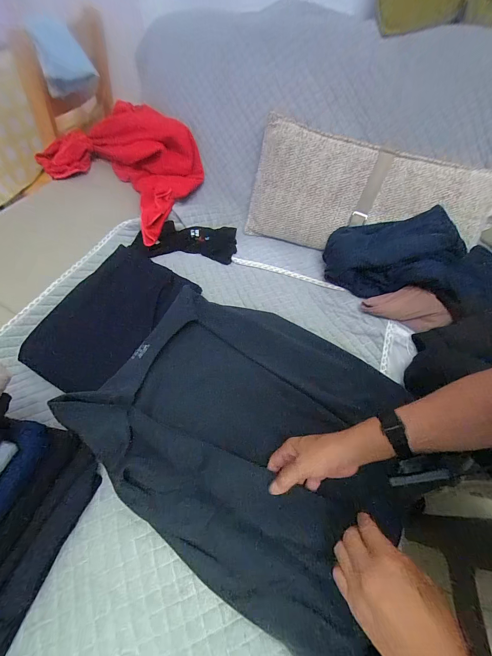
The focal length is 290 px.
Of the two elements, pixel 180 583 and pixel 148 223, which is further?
pixel 148 223

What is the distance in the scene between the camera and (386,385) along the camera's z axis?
548 mm

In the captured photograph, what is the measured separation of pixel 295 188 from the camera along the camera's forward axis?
803mm

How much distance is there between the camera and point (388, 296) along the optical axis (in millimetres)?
671

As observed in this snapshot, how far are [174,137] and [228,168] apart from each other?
182 mm

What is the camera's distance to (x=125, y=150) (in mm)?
906

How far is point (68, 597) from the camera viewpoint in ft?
1.314

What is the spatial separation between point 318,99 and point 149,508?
40.99 inches

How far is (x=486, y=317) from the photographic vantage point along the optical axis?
25.35 inches

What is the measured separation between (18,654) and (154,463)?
266 millimetres

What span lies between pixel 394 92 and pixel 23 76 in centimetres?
101.6

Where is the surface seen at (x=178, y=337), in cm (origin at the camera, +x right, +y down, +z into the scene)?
(-14.8, 2.2, 62.4)

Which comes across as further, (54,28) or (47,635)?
(54,28)

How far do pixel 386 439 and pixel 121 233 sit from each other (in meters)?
0.840

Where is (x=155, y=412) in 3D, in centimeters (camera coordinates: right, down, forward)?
(-16.7, 15.5, 52.8)

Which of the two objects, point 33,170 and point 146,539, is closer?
point 146,539

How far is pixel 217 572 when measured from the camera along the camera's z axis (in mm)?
407

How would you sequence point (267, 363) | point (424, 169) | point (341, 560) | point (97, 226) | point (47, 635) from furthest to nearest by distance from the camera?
point (97, 226), point (424, 169), point (267, 363), point (47, 635), point (341, 560)

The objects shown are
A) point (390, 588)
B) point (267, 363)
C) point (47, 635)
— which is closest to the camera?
point (390, 588)

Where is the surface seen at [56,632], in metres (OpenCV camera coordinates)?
(-0.252, 0.405, 0.382)

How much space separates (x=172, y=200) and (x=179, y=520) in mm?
836

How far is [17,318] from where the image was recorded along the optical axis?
644 mm

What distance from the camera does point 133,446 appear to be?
0.479m
